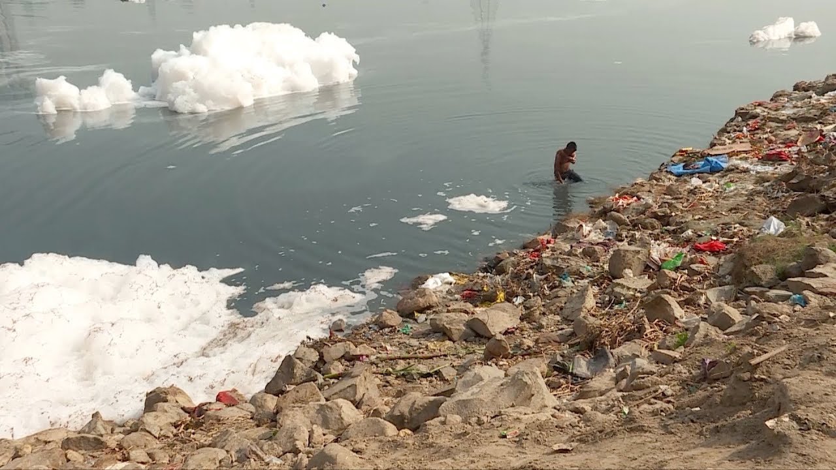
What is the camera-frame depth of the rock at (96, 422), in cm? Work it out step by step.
Opposite edges: (79, 430), (112, 430)
Real span parallel to the image plane: about 30.7 cm
Span in the image = 112 - 79 = 33 px
Focal length: about 730 px
Distance = focal length * real span / span in the image = 730 * 30.7 / 33 = 679.1 cm
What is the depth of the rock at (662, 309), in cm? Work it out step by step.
Opposite edges: (644, 311), (684, 312)
Real span parallel to the image plane: about 37.8 cm
Span in the image = sqrt((684 - 644)^2 + (312 - 311)^2) = 40 px
Distance = focal length * real span / span in the image = 730 * 37.8 / 40 = 689.8 cm
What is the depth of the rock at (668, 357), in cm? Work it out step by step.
Opposite edges: (650, 356), (681, 358)
Real span parallel to the image plane: about 25.0 cm
Span in the image = sqrt((681 - 650)^2 + (358 - 356)^2) = 31 px
Distance = focal length * real span / span in the image = 730 * 25.0 / 31 = 588.7 cm
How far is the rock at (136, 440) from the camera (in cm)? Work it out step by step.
Opposite edges: (119, 441), (158, 441)
Real span parallel to the image plane: about 32.1 cm
Span in the image = 158 - 119 = 39 px
Distance = focal length * real span / span in the image = 730 * 32.1 / 39 = 600.8 cm
